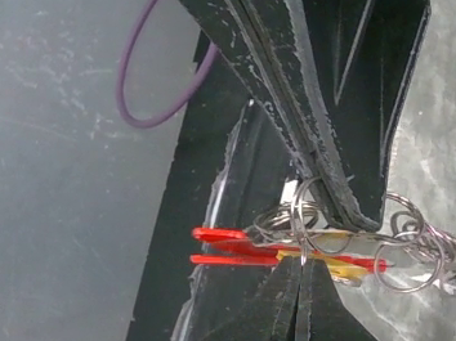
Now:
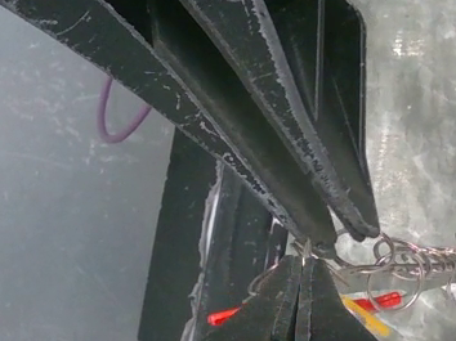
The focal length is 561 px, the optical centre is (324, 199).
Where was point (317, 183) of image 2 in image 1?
moved
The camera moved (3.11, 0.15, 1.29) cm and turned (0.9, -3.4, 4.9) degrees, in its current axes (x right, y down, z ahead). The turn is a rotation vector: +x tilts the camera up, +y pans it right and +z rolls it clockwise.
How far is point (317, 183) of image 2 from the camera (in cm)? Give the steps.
Match in image 1: it moved, so can't triangulate
Depth ≈ 15.9 cm
